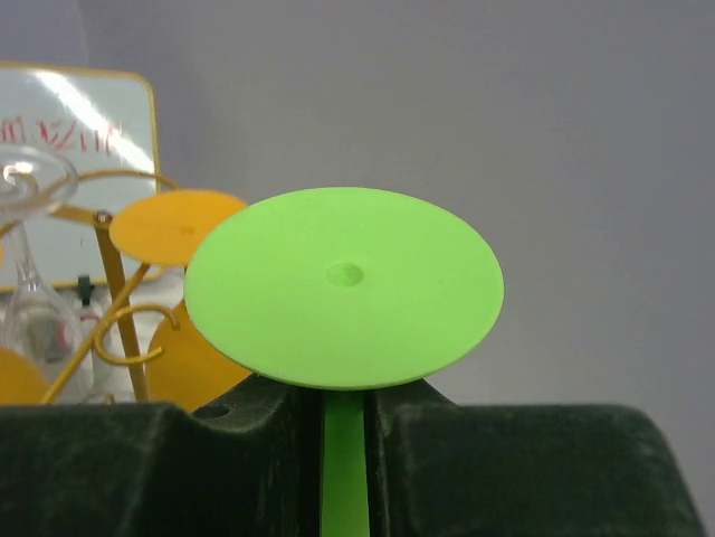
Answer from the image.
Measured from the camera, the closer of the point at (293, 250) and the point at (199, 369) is the point at (293, 250).
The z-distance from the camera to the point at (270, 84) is 52.8 cm.
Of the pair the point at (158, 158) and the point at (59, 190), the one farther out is the point at (158, 158).
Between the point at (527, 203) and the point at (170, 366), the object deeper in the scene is the point at (527, 203).
